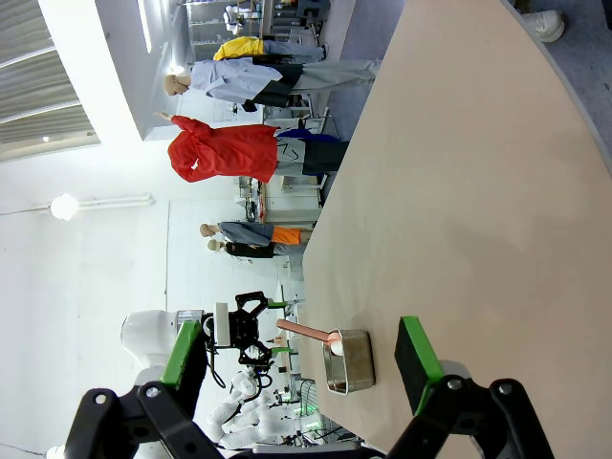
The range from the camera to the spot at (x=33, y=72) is 3.4 meters.
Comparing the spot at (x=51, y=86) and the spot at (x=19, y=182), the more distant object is the spot at (x=19, y=182).
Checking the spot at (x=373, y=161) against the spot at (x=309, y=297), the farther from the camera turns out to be the spot at (x=309, y=297).
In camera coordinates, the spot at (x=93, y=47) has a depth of 2.8 meters.
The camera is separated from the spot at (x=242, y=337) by 0.6 meters.
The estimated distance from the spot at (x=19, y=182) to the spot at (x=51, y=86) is 2.1 meters.
